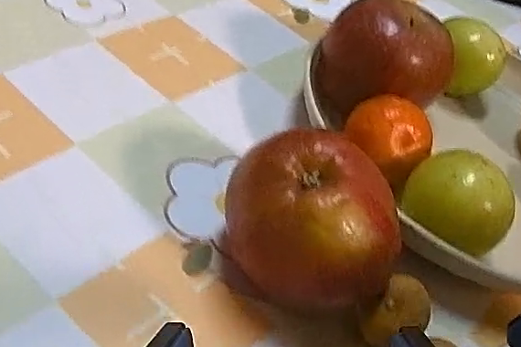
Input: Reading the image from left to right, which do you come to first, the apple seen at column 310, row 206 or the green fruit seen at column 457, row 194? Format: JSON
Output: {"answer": "the apple"}
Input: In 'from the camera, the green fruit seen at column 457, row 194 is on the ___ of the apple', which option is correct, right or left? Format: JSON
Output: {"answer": "right"}
